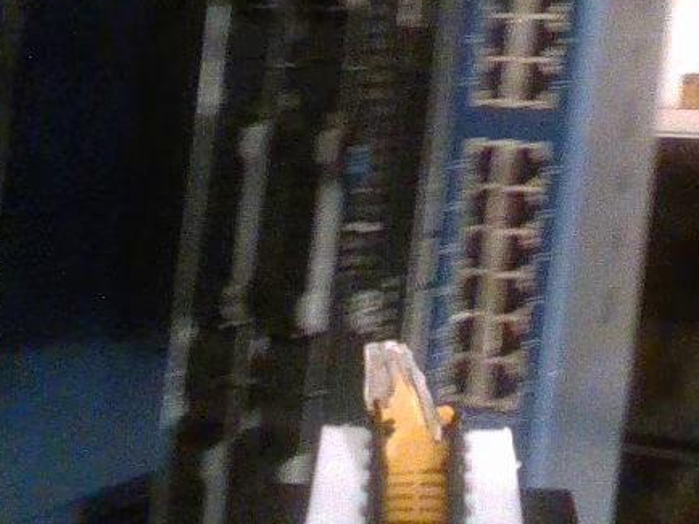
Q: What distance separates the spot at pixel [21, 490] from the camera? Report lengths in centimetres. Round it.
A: Approximately 47 centimetres.
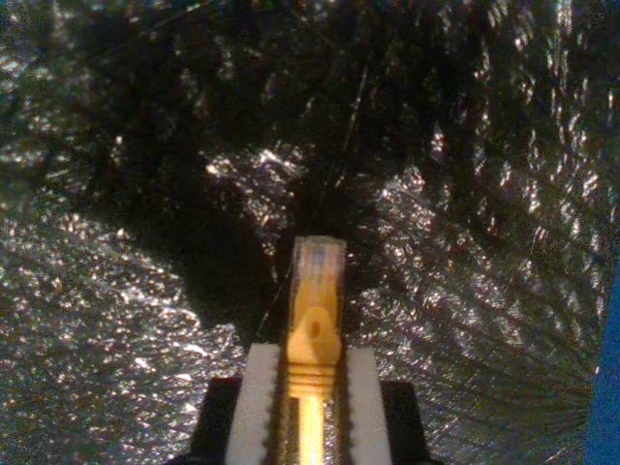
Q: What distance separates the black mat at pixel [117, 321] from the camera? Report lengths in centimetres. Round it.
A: Approximately 14 centimetres.
